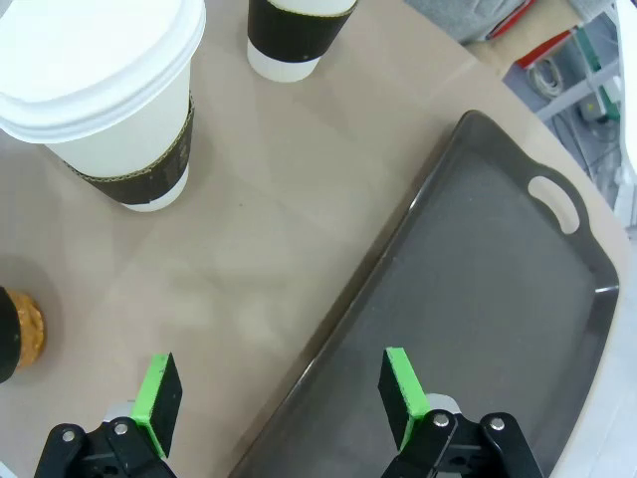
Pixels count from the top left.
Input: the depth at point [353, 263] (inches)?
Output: 10.6 in
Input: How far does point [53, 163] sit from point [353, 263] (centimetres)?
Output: 24.8 cm
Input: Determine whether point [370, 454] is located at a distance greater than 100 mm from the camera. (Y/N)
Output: Y
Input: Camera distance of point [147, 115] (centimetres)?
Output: 11.0 cm
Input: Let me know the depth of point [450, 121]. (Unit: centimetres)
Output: 31.5 cm
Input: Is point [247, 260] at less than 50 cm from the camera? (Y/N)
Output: Y
